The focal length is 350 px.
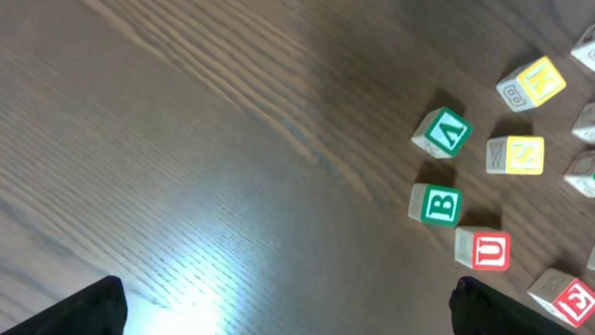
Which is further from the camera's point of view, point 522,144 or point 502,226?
point 502,226

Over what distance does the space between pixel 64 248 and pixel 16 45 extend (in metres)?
0.188

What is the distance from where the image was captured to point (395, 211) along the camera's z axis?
1.028 feet

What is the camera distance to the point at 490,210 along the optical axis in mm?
315

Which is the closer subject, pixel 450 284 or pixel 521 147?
pixel 521 147

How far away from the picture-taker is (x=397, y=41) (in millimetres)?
315

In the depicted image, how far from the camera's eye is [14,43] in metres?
0.308

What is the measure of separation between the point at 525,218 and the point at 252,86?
0.884 ft

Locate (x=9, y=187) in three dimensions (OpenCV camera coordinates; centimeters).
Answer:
(-26.2, 1.8, 30.6)

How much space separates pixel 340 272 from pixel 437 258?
0.286 ft

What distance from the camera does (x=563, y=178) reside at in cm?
31.7

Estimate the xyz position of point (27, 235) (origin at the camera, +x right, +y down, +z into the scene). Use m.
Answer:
(-0.246, 0.061, 0.306)

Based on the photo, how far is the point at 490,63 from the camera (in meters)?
0.317

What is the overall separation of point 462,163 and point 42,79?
0.385 meters

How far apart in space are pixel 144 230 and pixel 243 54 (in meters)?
0.181

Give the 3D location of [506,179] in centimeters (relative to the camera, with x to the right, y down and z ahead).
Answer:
(18.5, 1.1, 31.6)

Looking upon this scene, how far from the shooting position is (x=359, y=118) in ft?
1.029

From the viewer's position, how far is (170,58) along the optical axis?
0.310m

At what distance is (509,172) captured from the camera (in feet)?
0.940

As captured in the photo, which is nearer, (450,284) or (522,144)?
(522,144)

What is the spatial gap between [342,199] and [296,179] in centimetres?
4.5
